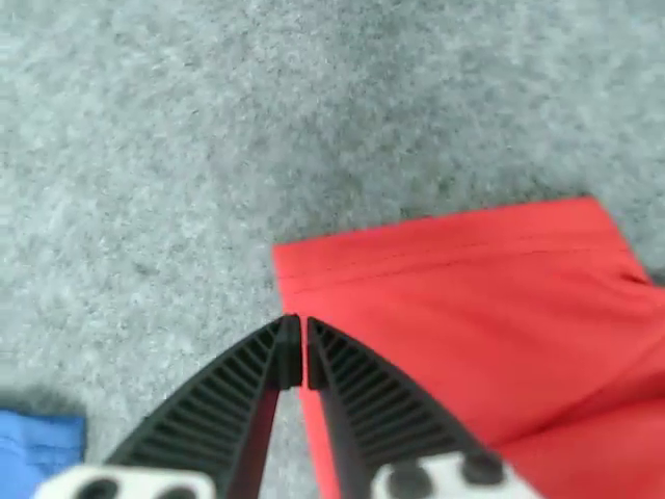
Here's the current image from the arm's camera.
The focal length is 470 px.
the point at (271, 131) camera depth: 167 millimetres
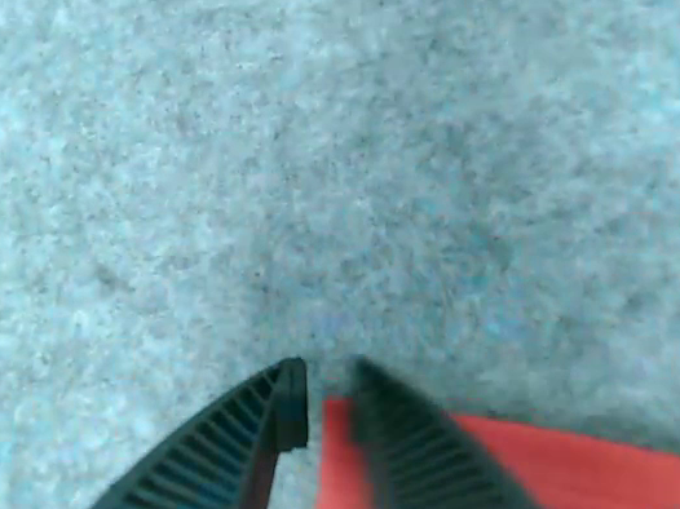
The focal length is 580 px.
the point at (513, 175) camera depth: 127 millimetres
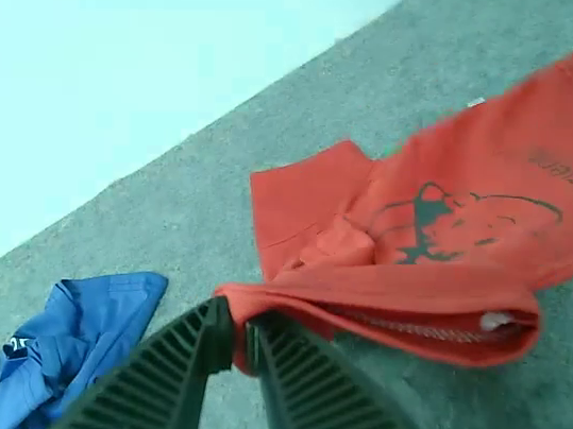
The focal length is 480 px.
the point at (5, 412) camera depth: 355 millimetres
